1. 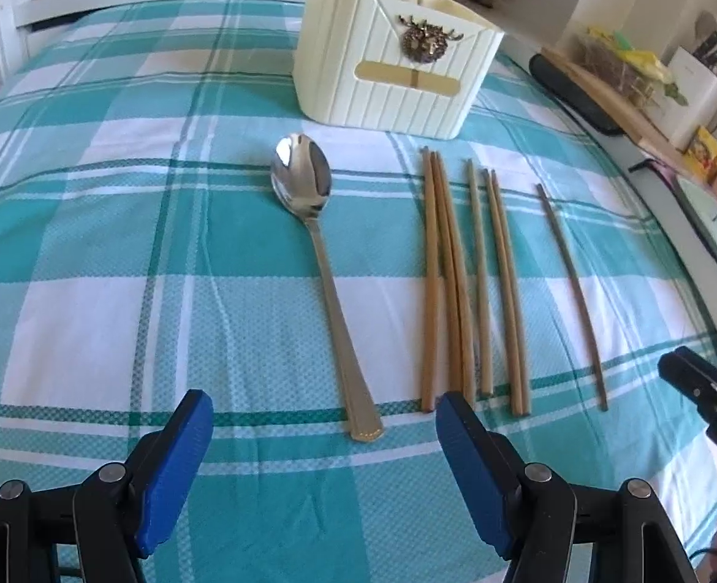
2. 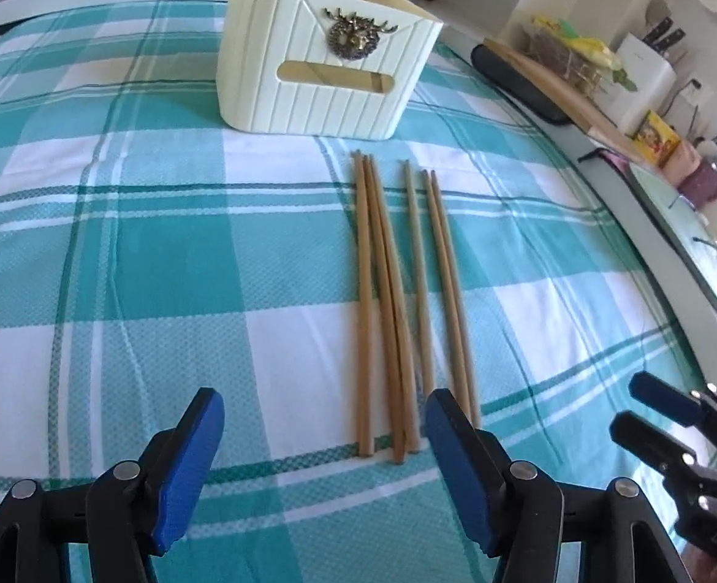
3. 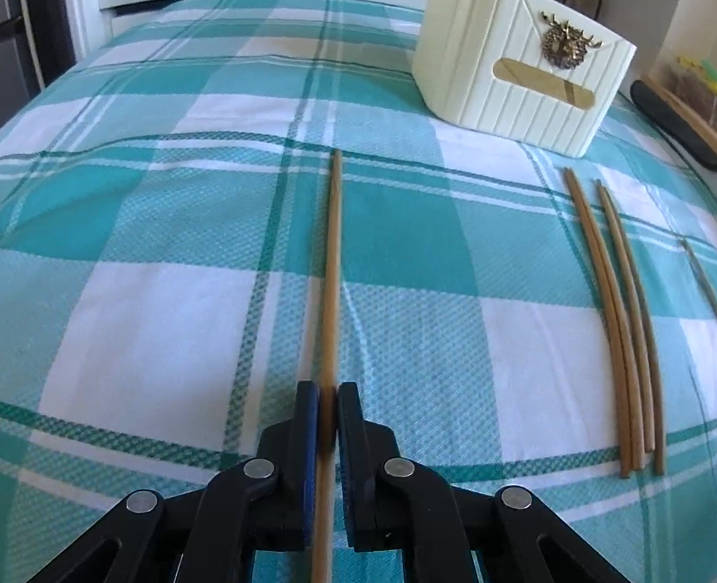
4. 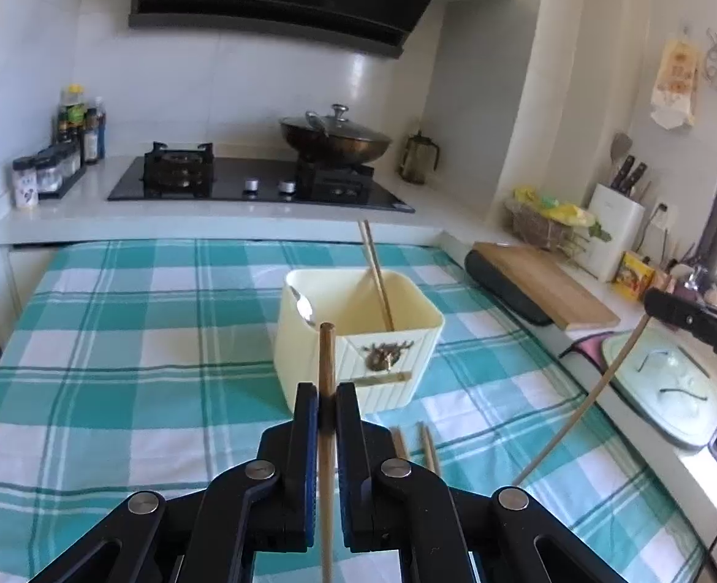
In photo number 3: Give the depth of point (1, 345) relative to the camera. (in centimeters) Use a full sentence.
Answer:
The distance between the lens and point (1, 345) is 10.5cm.
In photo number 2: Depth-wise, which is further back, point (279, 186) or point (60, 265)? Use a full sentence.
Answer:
Looking at point (279, 186) and point (60, 265), the one further back is point (279, 186).
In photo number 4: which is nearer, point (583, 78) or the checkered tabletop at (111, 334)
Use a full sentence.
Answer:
Of the checkered tabletop at (111, 334) and point (583, 78), the one nearer the lens is the checkered tabletop at (111, 334).
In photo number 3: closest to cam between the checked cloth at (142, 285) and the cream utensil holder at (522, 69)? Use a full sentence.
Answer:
The nearer to the camera, of the checked cloth at (142, 285) and the cream utensil holder at (522, 69), is the checked cloth.
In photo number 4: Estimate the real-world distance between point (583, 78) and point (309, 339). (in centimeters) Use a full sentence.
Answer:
The actual distance between point (583, 78) and point (309, 339) is close to 111.5cm.
